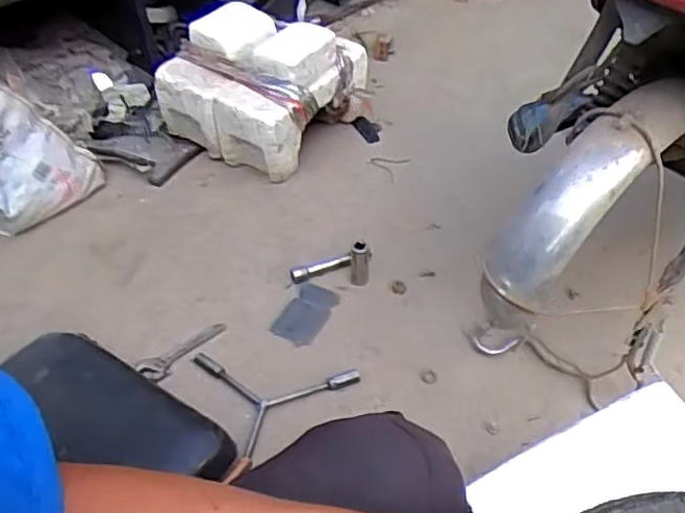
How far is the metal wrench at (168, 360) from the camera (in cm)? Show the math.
Opposite edges: (136, 372), (226, 327)
Actual size parallel to the image plane ≈ 14.8 cm
Apparent size = √((226 − 136)² + (372 − 327)²) = 101 px
Focal length ≈ 640 px
Depth = focal length × actual size / apparent size = 640 × 14.8 / 101 = 93.8 cm
